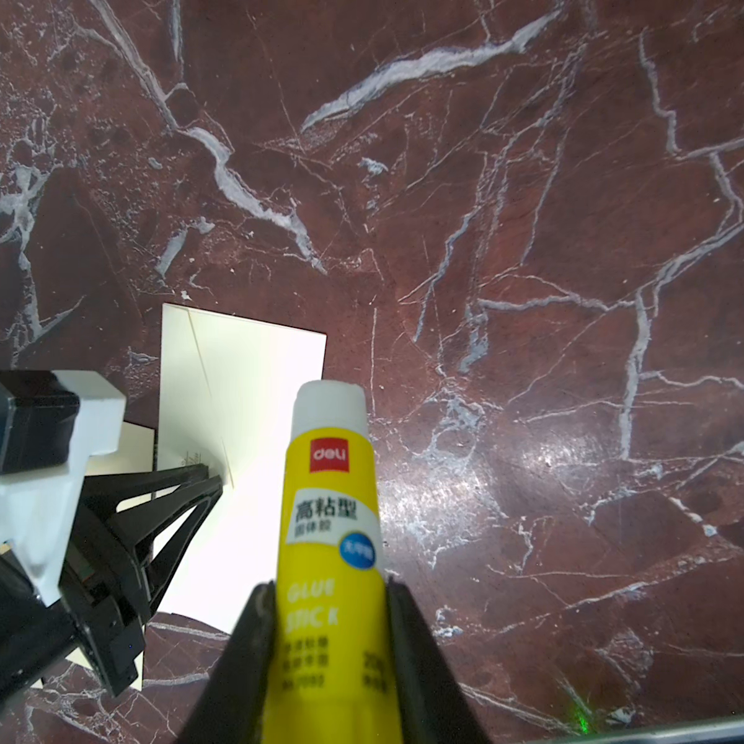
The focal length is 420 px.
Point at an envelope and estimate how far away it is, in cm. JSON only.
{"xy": [235, 365], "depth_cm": 27.0}
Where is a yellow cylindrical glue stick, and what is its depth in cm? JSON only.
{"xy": [331, 677], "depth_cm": 6.9}
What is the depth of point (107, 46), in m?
0.250
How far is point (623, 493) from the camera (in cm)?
22.9
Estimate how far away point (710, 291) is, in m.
0.201
